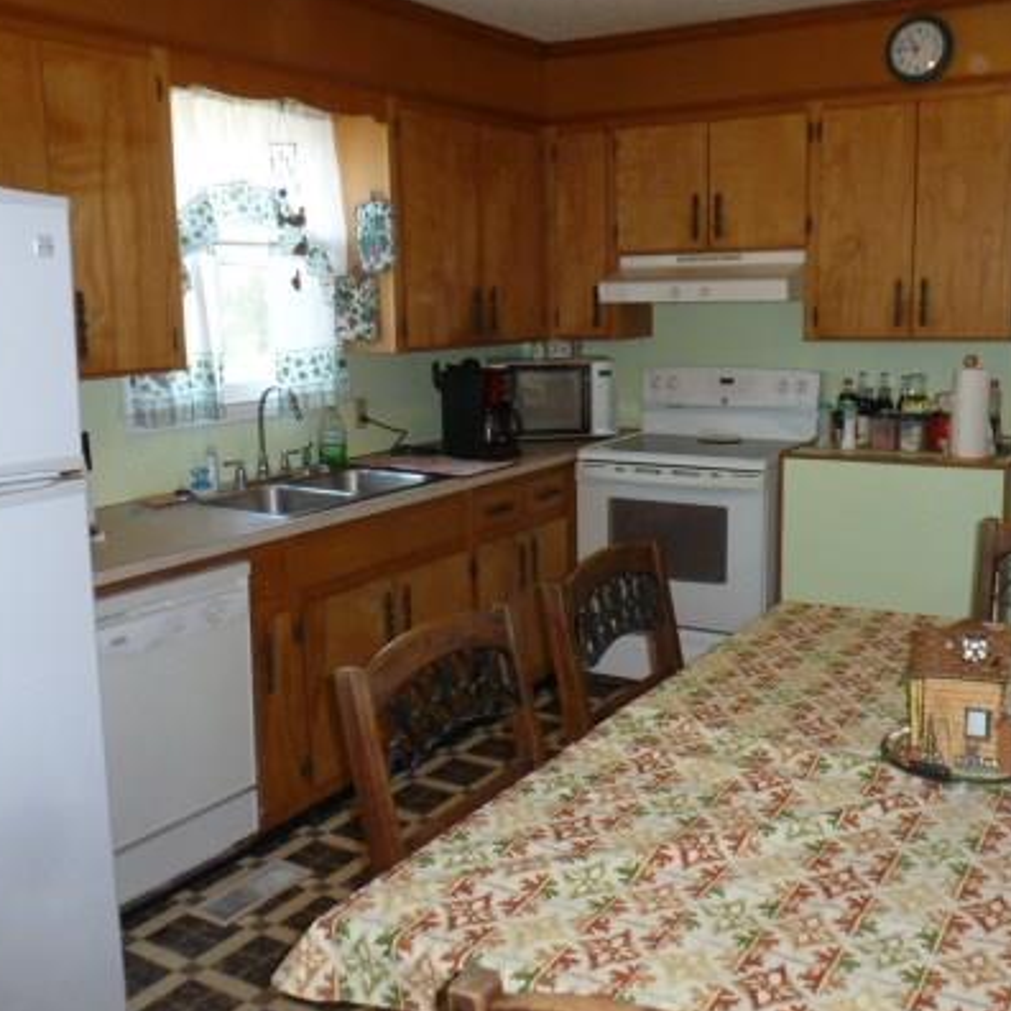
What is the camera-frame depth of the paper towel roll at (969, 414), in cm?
378.9
